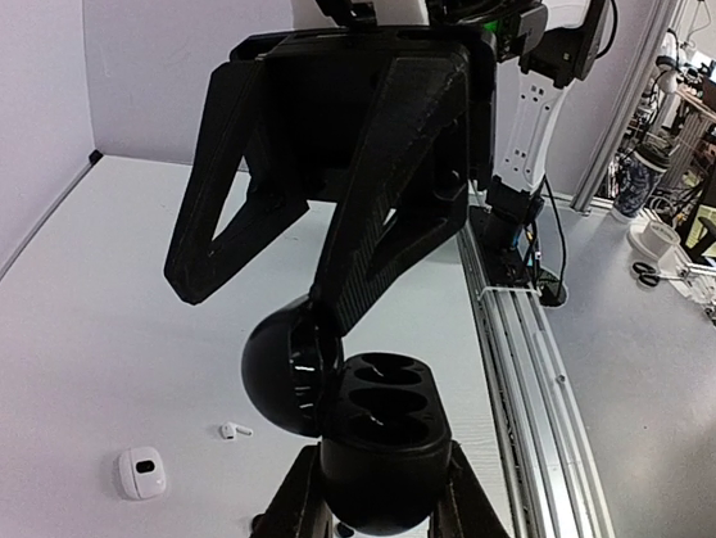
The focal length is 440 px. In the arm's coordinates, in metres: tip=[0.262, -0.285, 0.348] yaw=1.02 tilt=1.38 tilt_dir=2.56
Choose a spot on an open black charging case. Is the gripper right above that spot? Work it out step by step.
Open black charging case: pixel (384, 441)
Going straight down, the gripper lands at: (376, 464)
Gap right in the image ≈ -0.003 m
Gap up in the image ≈ -0.009 m (as if seen from straight overhead; perspective puts the point's pixel above the landing spot)
Image right, in the arm's axes = (cos(yaw), sin(yaw)) = (cos(1.02), sin(1.02)) = (0.523, 0.852)
Image up, in the arm's axes = (-sin(yaw), cos(yaw)) = (-0.852, 0.523)
Move = gap right × image right + gap up × image up = -0.003 × (0.523, 0.852) + (-0.009) × (-0.852, 0.523) = (0.006, -0.007) m
New position = tip + move = (0.262, -0.285) + (0.006, -0.007) = (0.268, -0.292) m
Distance to move = √(0.006² + (-0.007)²) = 0.009 m
Lined up (within 0.02 m)? 0.009 < 0.02, so yes
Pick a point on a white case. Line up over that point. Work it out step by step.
White case: pixel (143, 470)
Going straight down, the gripper lands at: (376, 464)
Gap right in the image ≈ -0.178 m
Gap up in the image ≈ 0.097 m
Image right, in the arm's axes = (cos(yaw), sin(yaw)) = (cos(1.02), sin(1.02)) = (0.523, 0.852)
Image up, in the arm's axes = (-sin(yaw), cos(yaw)) = (-0.852, 0.523)
Move = gap right × image right + gap up × image up = -0.178 × (0.523, 0.852) + 0.097 × (-0.852, 0.523) = (-0.176, -0.101) m
New position = tip + move = (0.262, -0.285) + (-0.176, -0.101) = (0.086, -0.386) m
Distance to move = √((-0.176)² + (-0.101)²) = 0.203 m
Lined up before the move (within 0.02 m)? 0.203 ≥ 0.02, so no
